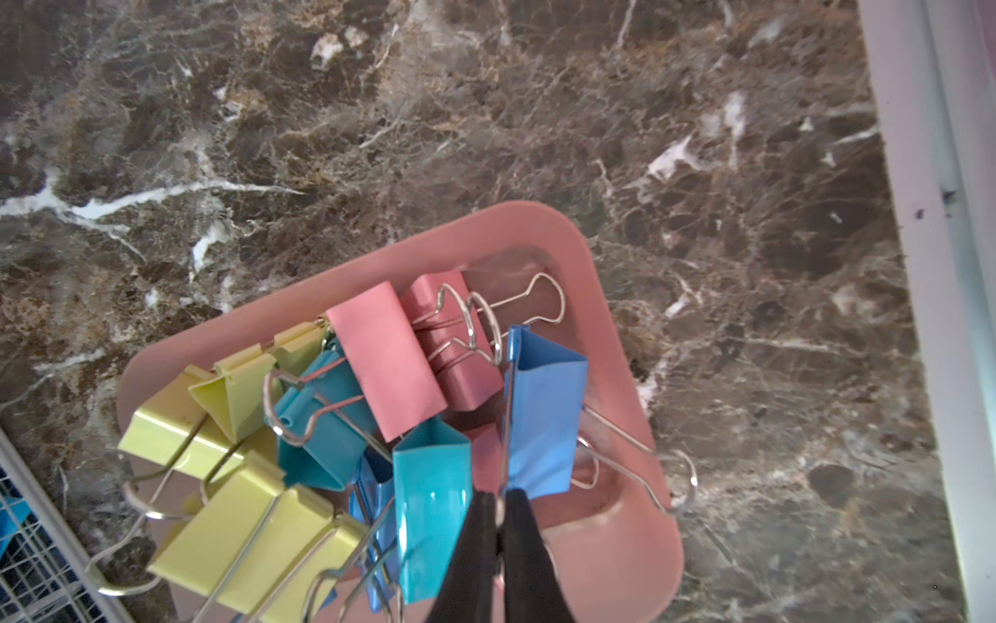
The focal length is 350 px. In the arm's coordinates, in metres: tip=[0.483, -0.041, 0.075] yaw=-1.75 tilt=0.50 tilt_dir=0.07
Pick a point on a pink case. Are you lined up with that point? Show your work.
Pink case: pixel (613, 541)
Spot straight below the gripper: (503, 483)
Gap right in the picture: about 0.043 m
Gap up in the picture: about -0.040 m
Picture right, in the arm's axes = (cos(yaw), sin(yaw)) = (cos(-1.75), sin(-1.75)) = (-0.178, -0.984)
Picture up, in the arm's axes = (-sin(yaw), cos(yaw)) = (0.984, -0.178)
Move = gap right * picture right + gap up * picture up = 0.043 * (-0.178, -0.984) + (-0.040) * (0.984, -0.178) = (-0.047, -0.035) m
Target = tip + move = (0.483, -0.041) + (-0.047, -0.035) = (0.436, -0.076) m
Distance to move = sqrt((-0.047)^2 + (-0.035)^2) = 0.059 m
Lined up (within 0.02 m)? 0.059 >= 0.02, so no
